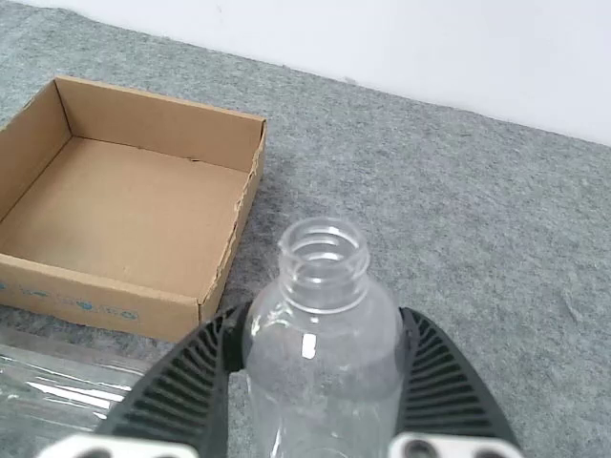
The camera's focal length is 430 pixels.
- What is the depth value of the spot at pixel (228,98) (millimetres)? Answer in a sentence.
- The spot at pixel (228,98) has a depth from the camera of 433 mm.
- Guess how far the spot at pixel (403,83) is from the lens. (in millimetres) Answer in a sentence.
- From the lens, the spot at pixel (403,83) is about 485 mm away.
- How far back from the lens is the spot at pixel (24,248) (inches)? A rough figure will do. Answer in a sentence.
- Along the camera's viewing axis, the spot at pixel (24,248) is 12 in out.
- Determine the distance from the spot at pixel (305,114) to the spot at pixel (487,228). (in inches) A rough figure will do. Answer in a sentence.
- As the crow flies, the spot at pixel (305,114) to the spot at pixel (487,228) is 8 in.
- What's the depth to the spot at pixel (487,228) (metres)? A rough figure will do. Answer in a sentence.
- The distance from the camera to the spot at pixel (487,228) is 0.37 m.
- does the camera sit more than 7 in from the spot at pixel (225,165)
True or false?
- true
